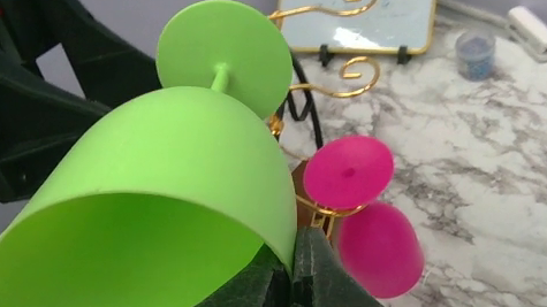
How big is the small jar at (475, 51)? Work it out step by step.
True size ≈ 7.8 cm
Edge pixels: (475, 30), (475, 81)
Size in pixels = 81 − 30 = 51 px
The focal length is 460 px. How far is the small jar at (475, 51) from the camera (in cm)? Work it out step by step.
Depth = focal length × true size ÷ size in pixels = 460 × 7.8 ÷ 51 = 70.4 cm
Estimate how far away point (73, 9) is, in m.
0.292
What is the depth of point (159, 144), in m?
0.123
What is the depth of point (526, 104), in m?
0.664
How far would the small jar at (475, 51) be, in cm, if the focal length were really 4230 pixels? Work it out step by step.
Depth = focal length × true size ÷ size in pixels = 4230 × 7.8 ÷ 51 = 646.9 cm
